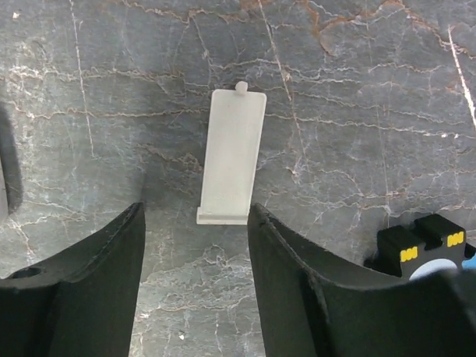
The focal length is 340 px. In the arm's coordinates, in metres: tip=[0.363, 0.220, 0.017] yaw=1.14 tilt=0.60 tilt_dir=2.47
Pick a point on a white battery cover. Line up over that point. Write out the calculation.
White battery cover: pixel (232, 157)
Spot straight below the gripper: (193, 201)
Offset right in the image ≈ 0.017 m
Offset up in the image ≈ 0.021 m
Image right, in the arm's axes = (cos(yaw), sin(yaw)) = (cos(1.14), sin(1.14)) = (0.418, 0.909)
Image up, in the arm's axes = (-sin(yaw), cos(yaw)) = (-0.909, 0.418)
Move = offset right × image right + offset up × image up = 0.017 × (0.418, 0.909) + 0.021 × (-0.909, 0.418) = (-0.012, 0.024) m
Target = tip + move = (0.363, 0.220) + (-0.012, 0.024) = (0.351, 0.244) m
Length of the move = √((-0.012)² + 0.024²) = 0.027 m
Lined up already (within 0.02 m)? 0.027 ≥ 0.02, so no
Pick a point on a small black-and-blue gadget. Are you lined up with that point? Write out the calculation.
Small black-and-blue gadget: pixel (428, 249)
Spot straight below the gripper: (193, 201)
Offset right in the image ≈ 0.114 m
Offset up in the image ≈ -0.026 m
Image right, in the arm's axes = (cos(yaw), sin(yaw)) = (cos(1.14), sin(1.14)) = (0.418, 0.909)
Image up, in the arm's axes = (-sin(yaw), cos(yaw)) = (-0.909, 0.418)
Move = offset right × image right + offset up × image up = 0.114 × (0.418, 0.909) + (-0.026) × (-0.909, 0.418) = (0.071, 0.093) m
Target = tip + move = (0.363, 0.220) + (0.071, 0.093) = (0.434, 0.313) m
Length of the move = √(0.071² + 0.093²) = 0.117 m
Lined up (within 0.02 m)? 0.117 ≥ 0.02, so no
